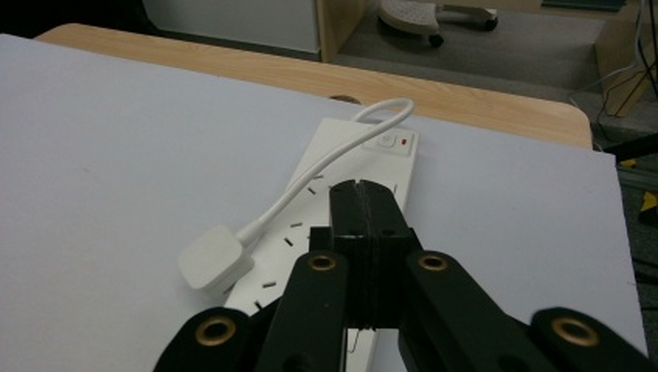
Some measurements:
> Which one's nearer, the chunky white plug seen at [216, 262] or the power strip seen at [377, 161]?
chunky white plug
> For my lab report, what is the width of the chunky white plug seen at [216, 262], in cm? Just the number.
3.6
